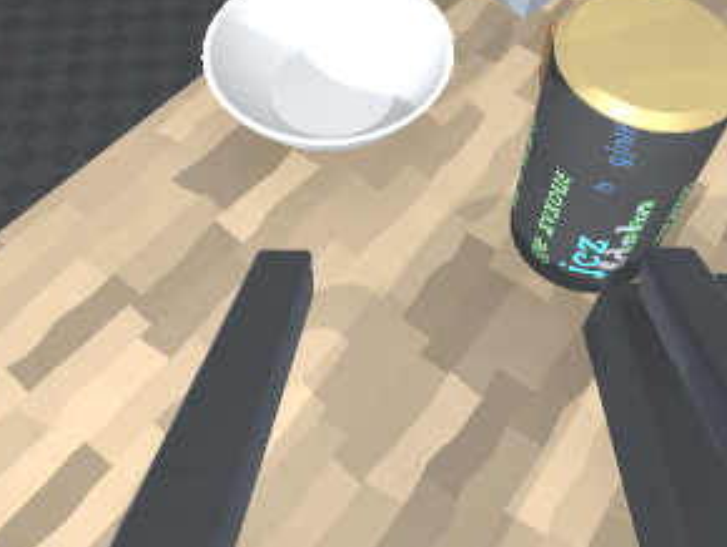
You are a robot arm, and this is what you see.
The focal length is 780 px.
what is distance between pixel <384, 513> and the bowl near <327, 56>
About 22.2 cm, straight-line.
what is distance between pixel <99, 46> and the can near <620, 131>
About 129.4 cm, straight-line.
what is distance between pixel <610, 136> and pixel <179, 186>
About 20.6 cm, straight-line.
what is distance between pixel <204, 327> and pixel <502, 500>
About 13.6 cm, straight-line.
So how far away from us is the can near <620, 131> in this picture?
Roughly 23.8 cm from the viewpoint.
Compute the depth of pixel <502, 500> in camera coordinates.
Roughly 30.1 cm from the viewpoint.
